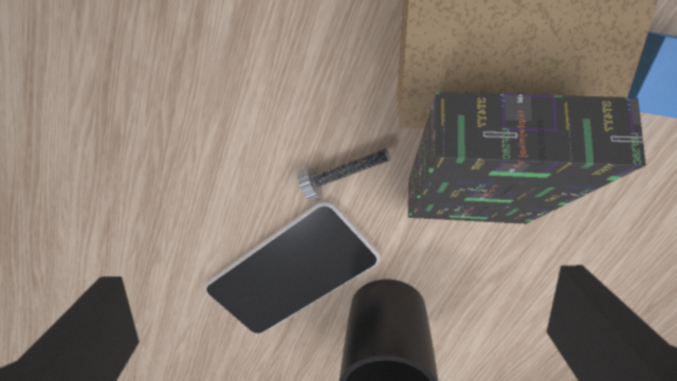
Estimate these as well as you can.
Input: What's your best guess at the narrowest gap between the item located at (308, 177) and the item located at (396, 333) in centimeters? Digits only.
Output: 10
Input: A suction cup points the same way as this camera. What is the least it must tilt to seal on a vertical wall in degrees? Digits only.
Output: 62
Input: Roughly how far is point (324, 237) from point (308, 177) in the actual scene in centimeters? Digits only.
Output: 6
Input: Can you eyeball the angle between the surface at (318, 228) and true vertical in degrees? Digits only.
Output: 90
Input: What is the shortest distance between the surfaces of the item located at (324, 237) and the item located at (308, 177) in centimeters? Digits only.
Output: 1
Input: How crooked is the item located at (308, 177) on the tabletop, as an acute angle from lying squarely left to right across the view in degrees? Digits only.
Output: 25
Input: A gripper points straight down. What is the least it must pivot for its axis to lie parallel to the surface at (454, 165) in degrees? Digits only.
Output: 42
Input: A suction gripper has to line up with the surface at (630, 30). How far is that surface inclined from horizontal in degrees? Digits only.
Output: 0
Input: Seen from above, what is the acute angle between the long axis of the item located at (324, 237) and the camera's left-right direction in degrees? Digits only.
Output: 40
